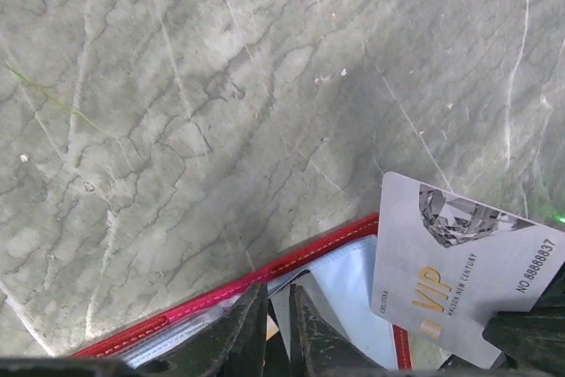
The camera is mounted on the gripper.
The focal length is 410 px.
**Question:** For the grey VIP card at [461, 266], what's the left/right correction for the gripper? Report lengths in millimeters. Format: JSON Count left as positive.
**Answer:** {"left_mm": -53}

